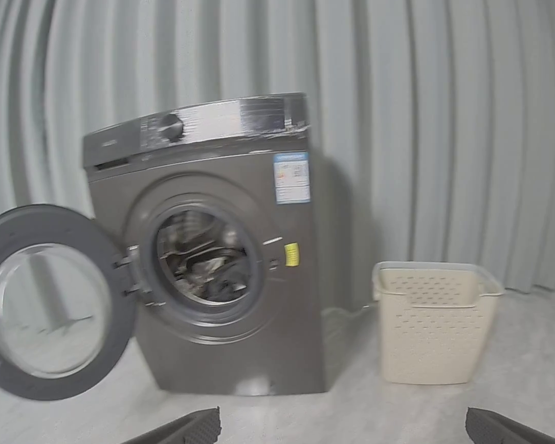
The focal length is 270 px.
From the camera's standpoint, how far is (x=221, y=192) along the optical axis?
2.056ft

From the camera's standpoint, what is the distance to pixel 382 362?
70.0cm

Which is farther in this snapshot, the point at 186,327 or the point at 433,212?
the point at 433,212

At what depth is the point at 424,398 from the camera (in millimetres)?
604

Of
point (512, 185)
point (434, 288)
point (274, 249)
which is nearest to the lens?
point (274, 249)

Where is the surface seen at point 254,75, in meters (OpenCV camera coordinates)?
(-0.107, -0.592, 1.056)

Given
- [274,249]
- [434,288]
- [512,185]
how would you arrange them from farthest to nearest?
[512,185], [434,288], [274,249]

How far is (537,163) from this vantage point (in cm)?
92.4

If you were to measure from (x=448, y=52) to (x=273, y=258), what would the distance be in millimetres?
1146

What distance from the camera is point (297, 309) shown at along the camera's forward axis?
65.1 centimetres

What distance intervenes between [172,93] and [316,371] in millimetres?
1226

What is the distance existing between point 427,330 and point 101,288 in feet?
2.879

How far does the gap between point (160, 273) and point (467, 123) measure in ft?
4.316

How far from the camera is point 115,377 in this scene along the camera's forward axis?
90.9 cm

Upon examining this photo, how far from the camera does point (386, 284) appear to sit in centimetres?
87.3

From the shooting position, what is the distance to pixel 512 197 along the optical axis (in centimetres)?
98.7

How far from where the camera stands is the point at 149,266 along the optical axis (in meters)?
0.692

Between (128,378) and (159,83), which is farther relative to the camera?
(159,83)

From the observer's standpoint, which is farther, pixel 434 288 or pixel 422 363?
pixel 434 288

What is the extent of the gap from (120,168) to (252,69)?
67.7 cm

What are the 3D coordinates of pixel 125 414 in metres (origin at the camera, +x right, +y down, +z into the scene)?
(-0.557, 0.605, 0.712)

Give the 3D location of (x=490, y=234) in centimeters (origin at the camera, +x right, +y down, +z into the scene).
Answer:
(103.4, 1.8, 104.8)

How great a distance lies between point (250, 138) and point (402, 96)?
0.781 metres
